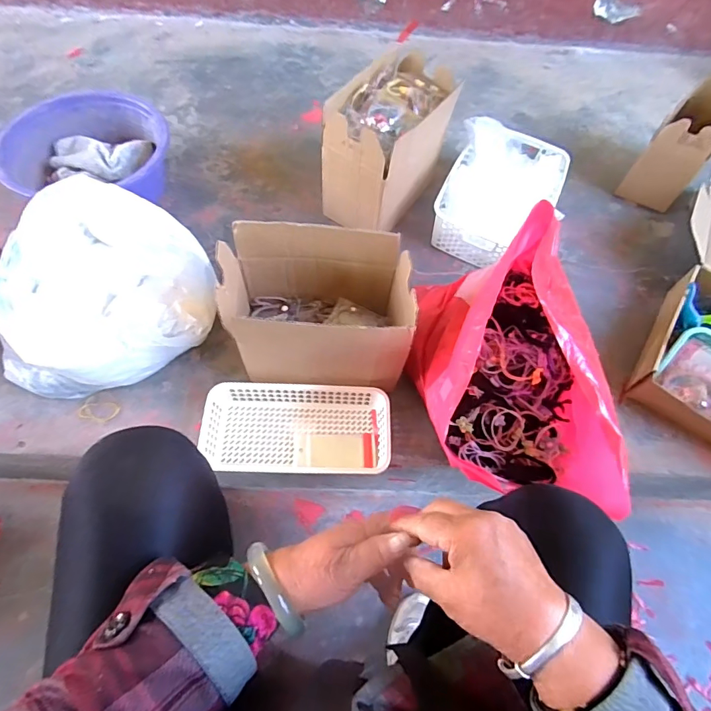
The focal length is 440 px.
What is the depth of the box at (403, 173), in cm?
81.5
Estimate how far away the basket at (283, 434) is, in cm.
65.7
